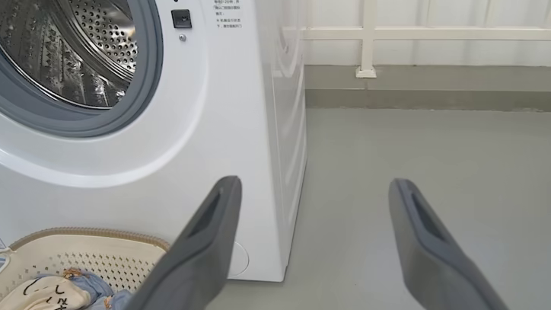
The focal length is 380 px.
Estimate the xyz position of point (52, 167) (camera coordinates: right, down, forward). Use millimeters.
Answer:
(-336, 19, 590)

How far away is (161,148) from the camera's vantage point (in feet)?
1.760

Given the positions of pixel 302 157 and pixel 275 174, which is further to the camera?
pixel 302 157

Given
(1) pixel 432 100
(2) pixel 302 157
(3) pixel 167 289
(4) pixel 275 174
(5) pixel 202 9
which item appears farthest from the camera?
(1) pixel 432 100

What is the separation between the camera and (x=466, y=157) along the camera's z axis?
92.7 cm

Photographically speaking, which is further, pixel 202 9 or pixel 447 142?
pixel 447 142

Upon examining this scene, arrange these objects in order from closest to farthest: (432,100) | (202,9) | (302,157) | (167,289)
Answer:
(167,289), (202,9), (302,157), (432,100)

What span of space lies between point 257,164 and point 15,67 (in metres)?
0.394

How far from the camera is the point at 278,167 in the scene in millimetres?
550

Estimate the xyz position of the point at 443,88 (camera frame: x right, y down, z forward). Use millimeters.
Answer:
(526, -207, 1138)

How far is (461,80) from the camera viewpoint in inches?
46.64

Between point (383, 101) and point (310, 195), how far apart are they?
50.6cm

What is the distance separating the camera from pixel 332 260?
685 mm

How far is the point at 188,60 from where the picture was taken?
457mm

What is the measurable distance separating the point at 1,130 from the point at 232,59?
0.382 meters

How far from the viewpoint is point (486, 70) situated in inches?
48.63

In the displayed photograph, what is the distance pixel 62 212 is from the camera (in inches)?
24.45

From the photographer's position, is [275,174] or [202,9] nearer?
[202,9]

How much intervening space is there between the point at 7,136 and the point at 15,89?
0.240 ft

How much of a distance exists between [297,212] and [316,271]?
0.512ft

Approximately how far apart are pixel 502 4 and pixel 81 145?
3.952ft

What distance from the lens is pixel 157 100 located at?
498 millimetres

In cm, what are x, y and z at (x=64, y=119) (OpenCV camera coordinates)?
(-29.9, -5.1, 54.9)
